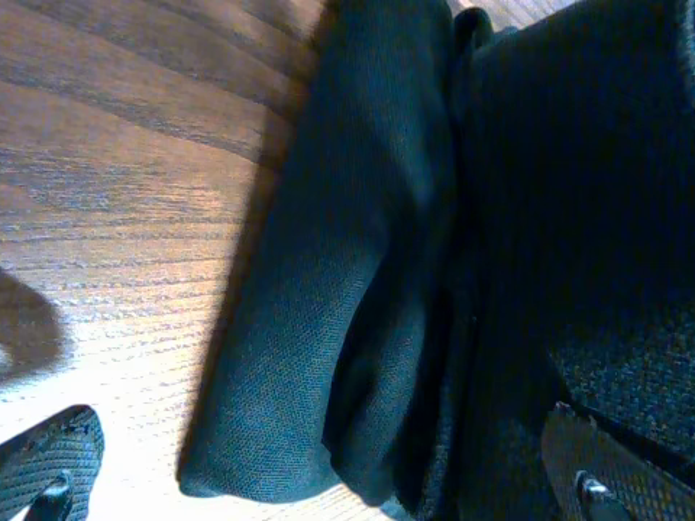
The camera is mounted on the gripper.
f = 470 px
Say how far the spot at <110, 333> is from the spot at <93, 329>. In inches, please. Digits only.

0.2

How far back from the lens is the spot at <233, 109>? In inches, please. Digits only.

4.9

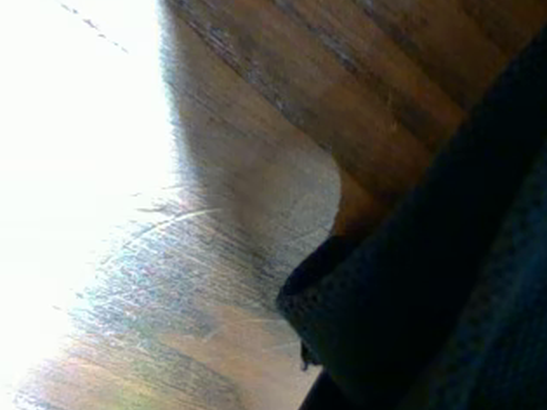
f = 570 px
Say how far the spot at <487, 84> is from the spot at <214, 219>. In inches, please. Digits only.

1.6

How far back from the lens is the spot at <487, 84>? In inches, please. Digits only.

2.4

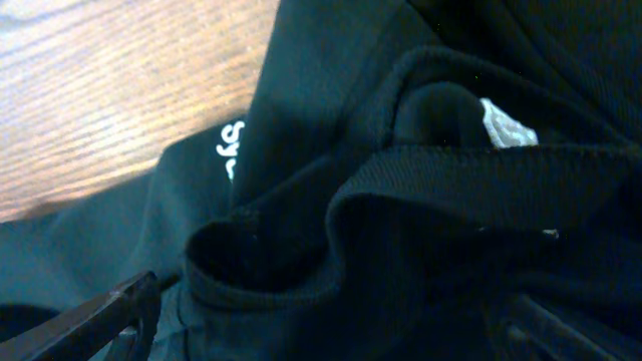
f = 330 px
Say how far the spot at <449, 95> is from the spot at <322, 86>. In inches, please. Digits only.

1.7

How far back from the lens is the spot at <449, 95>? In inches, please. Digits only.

3.6

